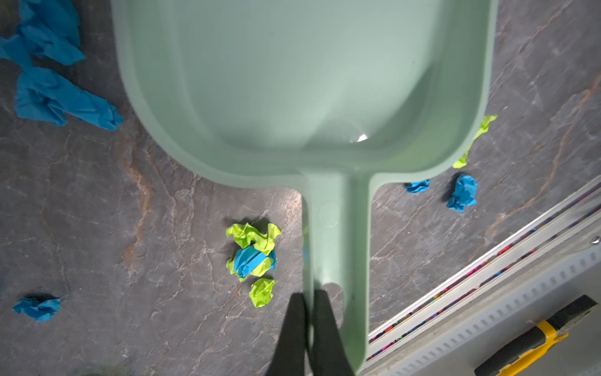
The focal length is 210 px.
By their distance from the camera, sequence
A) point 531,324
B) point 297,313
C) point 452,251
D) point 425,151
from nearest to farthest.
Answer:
point 297,313 → point 425,151 → point 452,251 → point 531,324

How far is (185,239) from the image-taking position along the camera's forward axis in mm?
158

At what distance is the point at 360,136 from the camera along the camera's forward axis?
4.48 inches

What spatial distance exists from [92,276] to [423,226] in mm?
268

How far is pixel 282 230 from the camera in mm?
165

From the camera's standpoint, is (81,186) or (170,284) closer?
(81,186)

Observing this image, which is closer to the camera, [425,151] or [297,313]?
[297,313]

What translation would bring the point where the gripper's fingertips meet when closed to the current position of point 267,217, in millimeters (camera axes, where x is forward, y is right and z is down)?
(64, -27, -29)

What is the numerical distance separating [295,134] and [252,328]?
199 millimetres

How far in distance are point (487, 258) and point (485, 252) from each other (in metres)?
0.016

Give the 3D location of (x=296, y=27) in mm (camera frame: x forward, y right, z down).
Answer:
(98, -4, -68)

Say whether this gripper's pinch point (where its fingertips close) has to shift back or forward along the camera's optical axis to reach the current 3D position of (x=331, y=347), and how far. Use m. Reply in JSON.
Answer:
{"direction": "back", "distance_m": 0.031}

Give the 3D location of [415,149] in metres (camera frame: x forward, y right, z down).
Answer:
(0.106, 0.055, -0.017)

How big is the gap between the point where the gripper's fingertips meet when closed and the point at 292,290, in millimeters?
111

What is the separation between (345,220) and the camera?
9.2 cm

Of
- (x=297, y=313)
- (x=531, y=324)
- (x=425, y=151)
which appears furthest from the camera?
(x=531, y=324)

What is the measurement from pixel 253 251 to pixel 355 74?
0.128 m

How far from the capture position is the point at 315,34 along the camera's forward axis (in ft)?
0.327

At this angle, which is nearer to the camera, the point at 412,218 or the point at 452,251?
the point at 412,218

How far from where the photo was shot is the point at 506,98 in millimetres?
141

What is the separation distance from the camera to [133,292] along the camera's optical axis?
175 mm

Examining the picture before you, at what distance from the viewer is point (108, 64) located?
4.18 inches

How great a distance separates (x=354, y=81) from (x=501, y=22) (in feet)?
0.314

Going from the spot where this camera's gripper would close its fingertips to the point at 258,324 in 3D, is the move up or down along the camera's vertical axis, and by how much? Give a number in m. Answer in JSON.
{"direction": "down", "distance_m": 0.080}

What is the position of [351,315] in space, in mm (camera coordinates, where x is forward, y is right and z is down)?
(95, 21, 54)

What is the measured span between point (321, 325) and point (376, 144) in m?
0.084

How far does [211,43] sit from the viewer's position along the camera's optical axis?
0.093 meters
